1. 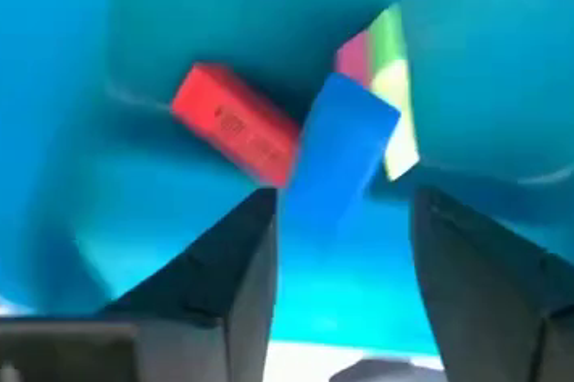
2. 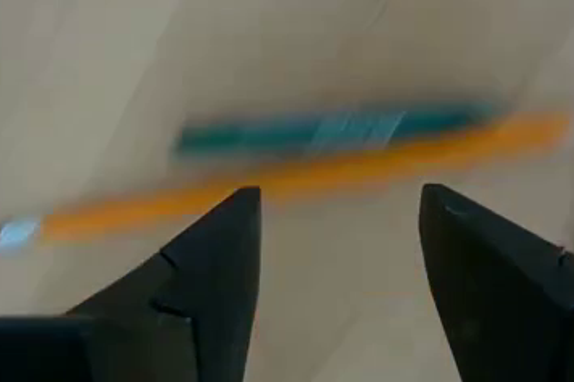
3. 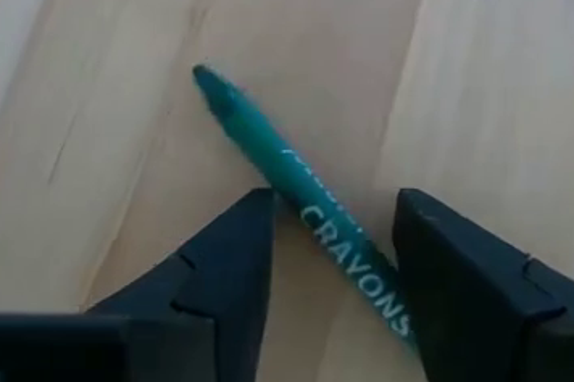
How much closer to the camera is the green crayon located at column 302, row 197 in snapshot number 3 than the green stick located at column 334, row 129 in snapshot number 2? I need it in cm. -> 5.6
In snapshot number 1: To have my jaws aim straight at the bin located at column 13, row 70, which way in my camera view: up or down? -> up
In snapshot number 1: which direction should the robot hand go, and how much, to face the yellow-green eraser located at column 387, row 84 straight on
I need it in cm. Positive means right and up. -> [+1.4, +2.0]
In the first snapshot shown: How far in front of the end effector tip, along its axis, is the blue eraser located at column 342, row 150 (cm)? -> 1.9
